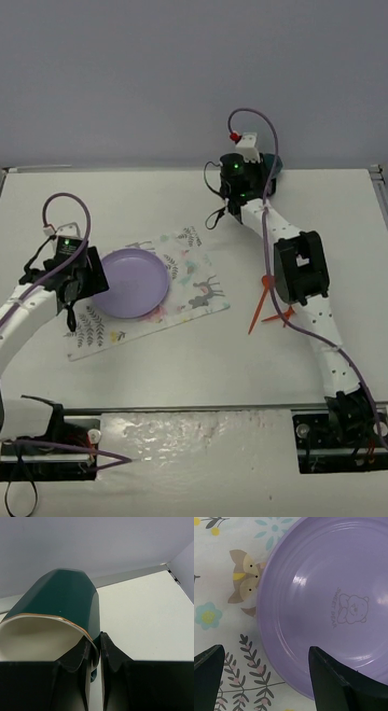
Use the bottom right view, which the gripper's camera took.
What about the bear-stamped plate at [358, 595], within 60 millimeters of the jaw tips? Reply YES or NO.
NO

